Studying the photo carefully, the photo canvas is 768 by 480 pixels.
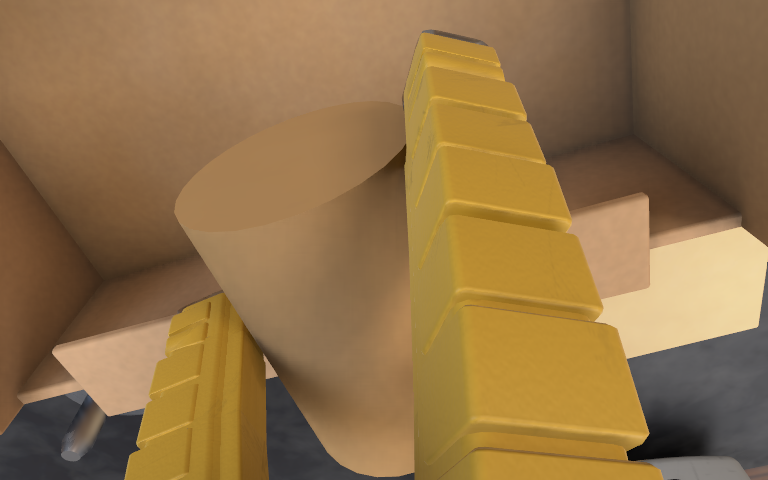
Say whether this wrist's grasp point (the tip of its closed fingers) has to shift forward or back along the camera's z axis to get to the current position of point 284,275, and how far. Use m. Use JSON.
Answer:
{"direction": "back", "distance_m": 0.040}

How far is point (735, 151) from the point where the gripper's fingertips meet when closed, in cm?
16.7

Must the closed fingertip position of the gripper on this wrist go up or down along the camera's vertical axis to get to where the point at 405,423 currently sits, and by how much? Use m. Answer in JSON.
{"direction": "down", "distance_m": 0.041}

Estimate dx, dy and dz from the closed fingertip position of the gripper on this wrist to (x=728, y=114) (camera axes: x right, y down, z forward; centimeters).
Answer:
(14.1, -6.0, 6.5)

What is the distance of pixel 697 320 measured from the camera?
40.8 cm

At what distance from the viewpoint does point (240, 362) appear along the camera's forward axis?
0.118 m

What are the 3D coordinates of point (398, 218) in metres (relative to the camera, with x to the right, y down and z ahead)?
(0.003, -0.005, 0.105)

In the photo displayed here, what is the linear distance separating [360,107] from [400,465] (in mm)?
100

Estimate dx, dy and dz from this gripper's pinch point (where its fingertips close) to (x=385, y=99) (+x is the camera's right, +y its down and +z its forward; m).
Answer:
(-0.001, -0.089, 0.146)

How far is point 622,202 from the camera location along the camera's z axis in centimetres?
20.5

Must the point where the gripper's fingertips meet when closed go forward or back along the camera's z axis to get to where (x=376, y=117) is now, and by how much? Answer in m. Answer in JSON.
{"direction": "back", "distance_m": 0.018}

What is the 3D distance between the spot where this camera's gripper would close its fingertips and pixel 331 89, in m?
0.173

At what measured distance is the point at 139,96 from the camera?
0.282 m

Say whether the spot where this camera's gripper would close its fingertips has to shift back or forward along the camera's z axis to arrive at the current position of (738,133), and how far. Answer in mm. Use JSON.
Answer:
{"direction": "forward", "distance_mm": 62}

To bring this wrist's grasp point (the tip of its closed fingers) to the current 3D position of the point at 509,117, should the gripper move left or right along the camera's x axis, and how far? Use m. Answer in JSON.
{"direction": "right", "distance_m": 0.019}

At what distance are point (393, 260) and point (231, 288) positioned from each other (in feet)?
0.121

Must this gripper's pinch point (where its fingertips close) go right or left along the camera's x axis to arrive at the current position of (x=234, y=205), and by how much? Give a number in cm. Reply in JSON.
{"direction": "left", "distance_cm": 3.4}

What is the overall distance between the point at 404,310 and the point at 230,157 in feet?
0.205

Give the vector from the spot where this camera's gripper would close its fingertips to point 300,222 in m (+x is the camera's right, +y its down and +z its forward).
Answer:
(-0.018, -0.011, -0.047)

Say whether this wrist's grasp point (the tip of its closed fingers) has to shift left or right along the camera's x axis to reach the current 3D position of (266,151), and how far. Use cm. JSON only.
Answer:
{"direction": "left", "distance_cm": 3.2}
